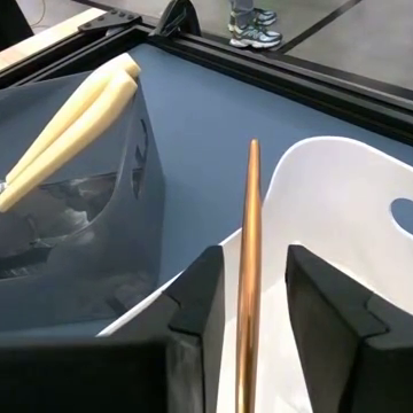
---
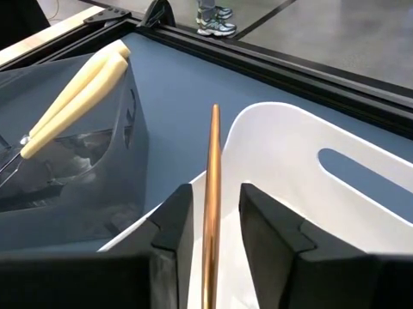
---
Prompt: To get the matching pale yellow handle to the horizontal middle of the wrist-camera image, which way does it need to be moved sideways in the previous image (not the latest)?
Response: right

